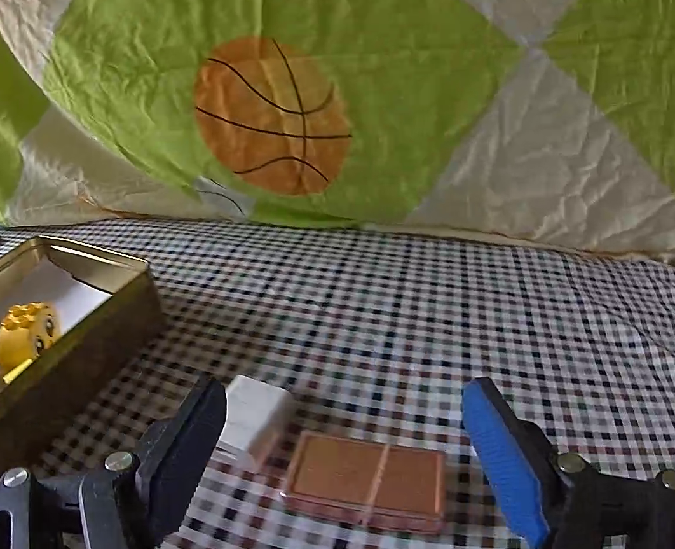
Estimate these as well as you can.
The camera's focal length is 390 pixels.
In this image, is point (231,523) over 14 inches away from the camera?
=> No
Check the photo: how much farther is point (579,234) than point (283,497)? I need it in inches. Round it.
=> Around 8 inches
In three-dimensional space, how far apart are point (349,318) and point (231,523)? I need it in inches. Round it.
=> Around 7 inches
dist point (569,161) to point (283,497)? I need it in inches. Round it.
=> Around 15 inches
